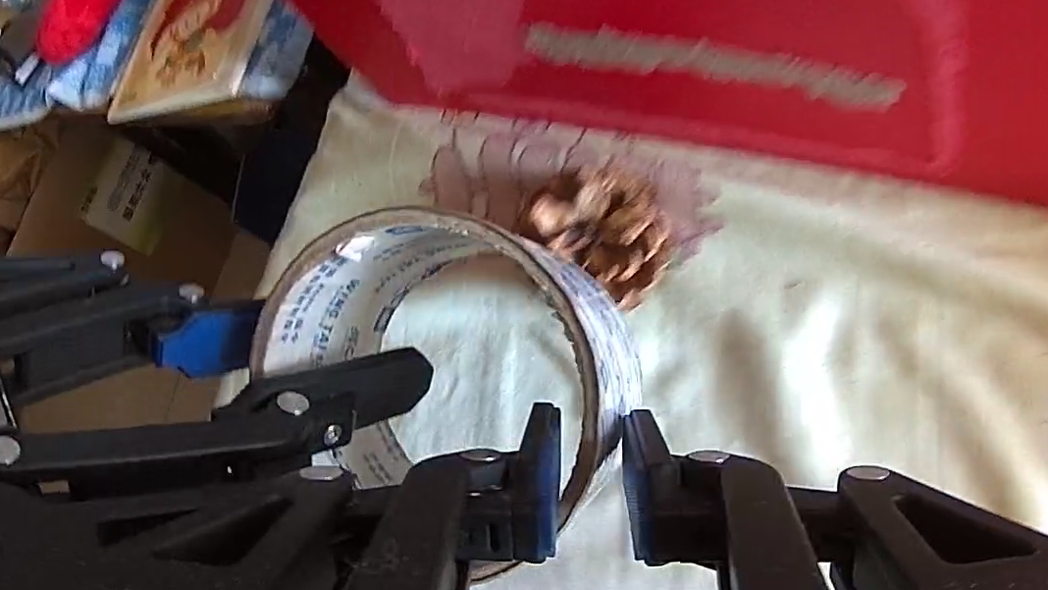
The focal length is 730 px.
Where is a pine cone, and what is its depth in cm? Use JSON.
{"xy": [602, 218], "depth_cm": 23.8}
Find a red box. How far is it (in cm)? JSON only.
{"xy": [962, 40], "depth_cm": 16.6}
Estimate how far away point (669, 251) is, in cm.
26.1
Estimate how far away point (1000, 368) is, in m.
0.211
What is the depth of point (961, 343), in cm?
21.8
